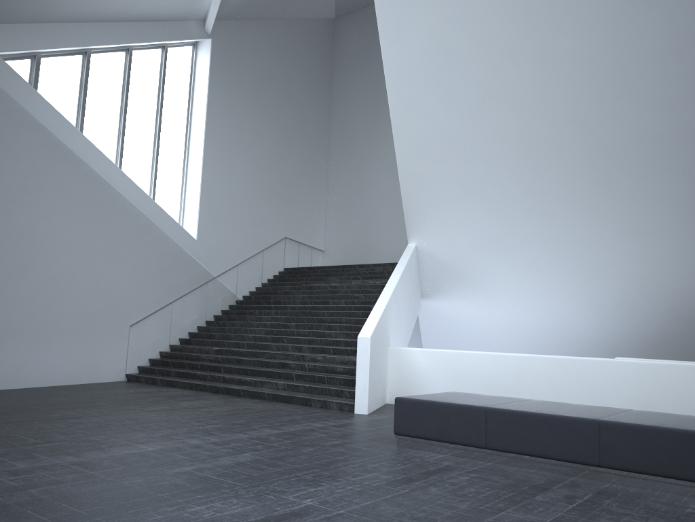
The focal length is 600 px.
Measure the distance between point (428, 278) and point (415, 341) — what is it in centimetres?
545

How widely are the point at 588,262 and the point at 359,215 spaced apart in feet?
39.9

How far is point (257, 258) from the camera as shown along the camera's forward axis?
19.7 metres

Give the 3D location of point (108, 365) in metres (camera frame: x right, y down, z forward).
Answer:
(-5.37, 2.34, 13.54)

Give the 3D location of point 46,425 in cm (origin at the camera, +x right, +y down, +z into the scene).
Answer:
(-370, 202, 740)

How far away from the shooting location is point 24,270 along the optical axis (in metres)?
11.5

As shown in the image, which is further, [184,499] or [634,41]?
[634,41]

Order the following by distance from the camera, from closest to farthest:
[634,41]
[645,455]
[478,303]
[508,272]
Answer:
[645,455] → [634,41] → [508,272] → [478,303]

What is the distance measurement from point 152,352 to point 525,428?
11.0 meters

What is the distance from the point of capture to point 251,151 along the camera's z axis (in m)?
19.4

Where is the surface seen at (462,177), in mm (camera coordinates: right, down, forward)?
(2479, -1806, 12970)

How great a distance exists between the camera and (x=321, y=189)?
24.4 metres

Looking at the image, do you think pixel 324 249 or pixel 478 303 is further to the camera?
pixel 324 249

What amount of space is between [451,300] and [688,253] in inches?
264

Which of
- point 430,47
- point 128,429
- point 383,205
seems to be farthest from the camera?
point 383,205

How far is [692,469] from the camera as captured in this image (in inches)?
205

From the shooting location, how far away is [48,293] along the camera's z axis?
1203cm

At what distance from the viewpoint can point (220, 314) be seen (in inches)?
695

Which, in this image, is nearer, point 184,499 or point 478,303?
point 184,499

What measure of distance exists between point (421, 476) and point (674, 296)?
8619 mm

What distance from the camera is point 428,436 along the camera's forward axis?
22.3 feet

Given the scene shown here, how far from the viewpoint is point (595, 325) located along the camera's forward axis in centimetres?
1384

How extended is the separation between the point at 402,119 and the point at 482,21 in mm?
3111
